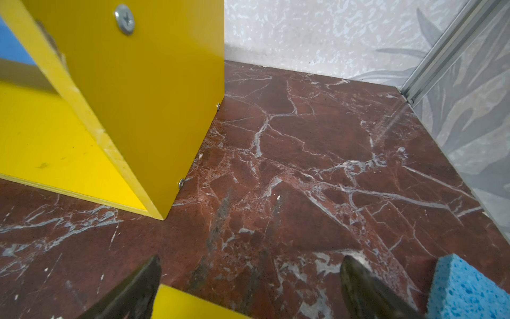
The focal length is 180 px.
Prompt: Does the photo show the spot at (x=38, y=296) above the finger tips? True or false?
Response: False.

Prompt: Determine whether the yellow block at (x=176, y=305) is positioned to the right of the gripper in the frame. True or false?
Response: False.

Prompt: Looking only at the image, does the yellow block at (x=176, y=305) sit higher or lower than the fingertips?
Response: Lower.

